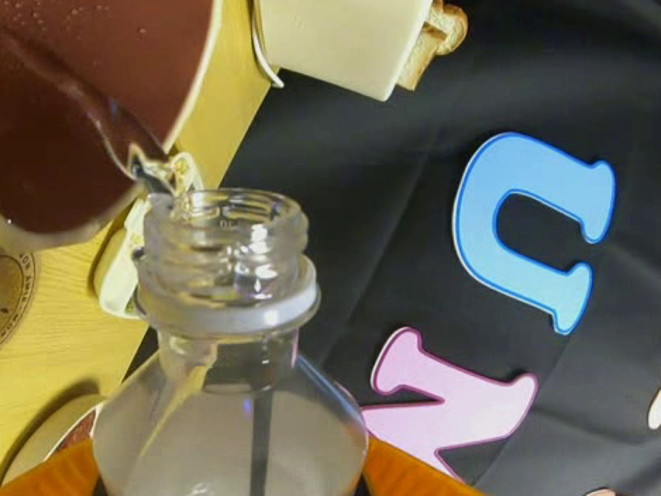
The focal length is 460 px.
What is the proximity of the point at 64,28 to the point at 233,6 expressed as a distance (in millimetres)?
316

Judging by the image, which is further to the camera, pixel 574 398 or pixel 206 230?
pixel 574 398

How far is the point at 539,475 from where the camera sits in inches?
27.60

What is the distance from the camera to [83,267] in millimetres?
295

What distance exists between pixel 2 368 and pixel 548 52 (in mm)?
973

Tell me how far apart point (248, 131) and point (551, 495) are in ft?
3.102

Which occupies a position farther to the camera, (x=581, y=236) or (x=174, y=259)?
(x=581, y=236)

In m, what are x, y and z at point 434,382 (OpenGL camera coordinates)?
(0.168, -0.236, -0.678)

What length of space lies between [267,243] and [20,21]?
0.096 m

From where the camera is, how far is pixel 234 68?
0.447 m

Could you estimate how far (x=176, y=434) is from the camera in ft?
0.279

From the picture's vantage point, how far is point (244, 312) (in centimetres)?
8.0

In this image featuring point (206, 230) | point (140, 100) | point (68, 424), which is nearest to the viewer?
point (206, 230)

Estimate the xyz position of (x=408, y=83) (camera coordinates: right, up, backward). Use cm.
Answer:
(8.9, 19.9, -46.4)

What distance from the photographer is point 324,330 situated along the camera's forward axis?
65.8 cm

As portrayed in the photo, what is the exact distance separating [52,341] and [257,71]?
433mm

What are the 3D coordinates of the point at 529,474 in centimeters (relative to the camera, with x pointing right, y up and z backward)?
(38.9, -46.7, -69.8)

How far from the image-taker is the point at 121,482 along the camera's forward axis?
3.33 inches

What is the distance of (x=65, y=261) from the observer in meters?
0.263

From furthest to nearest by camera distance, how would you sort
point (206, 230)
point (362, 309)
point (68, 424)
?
point (362, 309) > point (68, 424) > point (206, 230)

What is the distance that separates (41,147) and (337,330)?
601mm

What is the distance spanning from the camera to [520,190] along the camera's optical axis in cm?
71.8

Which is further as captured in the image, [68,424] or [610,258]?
[610,258]
